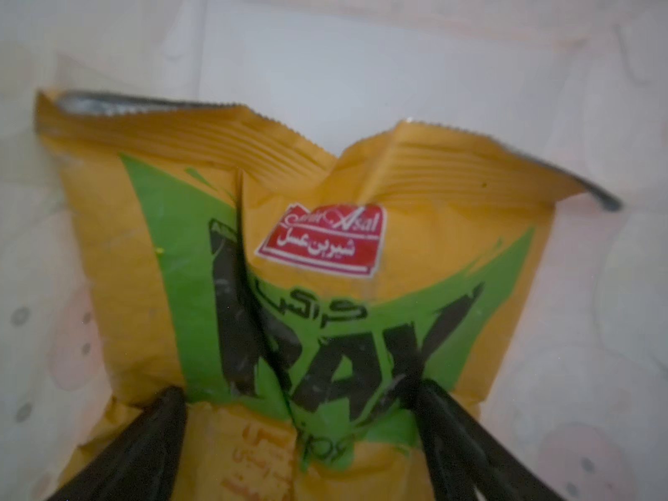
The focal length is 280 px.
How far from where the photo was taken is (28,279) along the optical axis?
0.10 metres

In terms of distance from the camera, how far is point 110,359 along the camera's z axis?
0.07m

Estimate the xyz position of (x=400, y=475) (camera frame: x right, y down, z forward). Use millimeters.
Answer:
(19, 64, 92)

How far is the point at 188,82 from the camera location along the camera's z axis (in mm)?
87

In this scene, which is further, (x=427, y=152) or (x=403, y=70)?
(x=403, y=70)

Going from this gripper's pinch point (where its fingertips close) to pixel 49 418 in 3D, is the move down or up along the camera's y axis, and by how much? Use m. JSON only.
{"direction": "down", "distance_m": 0.025}

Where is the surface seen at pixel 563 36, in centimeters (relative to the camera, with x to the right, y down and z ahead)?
(7.2, -6.4, 9.7)

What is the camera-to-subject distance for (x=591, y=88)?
0.10 meters

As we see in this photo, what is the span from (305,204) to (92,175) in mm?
50

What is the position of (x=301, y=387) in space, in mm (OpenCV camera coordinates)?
(-9, 34, 76)

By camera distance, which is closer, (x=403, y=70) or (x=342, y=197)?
(x=342, y=197)

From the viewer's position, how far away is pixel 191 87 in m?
0.09

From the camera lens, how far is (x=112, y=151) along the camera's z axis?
0.06 meters

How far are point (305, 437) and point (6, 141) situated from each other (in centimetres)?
13.9

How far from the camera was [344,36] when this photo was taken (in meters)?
0.09

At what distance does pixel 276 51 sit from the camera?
88 mm

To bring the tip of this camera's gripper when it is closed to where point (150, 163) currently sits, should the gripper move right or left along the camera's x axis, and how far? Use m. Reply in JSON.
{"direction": "left", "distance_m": 0.030}

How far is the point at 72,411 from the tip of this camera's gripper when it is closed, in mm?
106

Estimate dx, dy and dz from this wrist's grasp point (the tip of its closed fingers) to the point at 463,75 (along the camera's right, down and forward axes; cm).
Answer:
(5.5, -10.0, 0.1)

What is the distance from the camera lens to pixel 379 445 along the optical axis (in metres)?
0.09

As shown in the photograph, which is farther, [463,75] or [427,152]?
[463,75]

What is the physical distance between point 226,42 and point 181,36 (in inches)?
0.58

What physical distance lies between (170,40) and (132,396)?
0.10 metres

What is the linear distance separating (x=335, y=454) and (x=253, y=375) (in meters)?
0.03
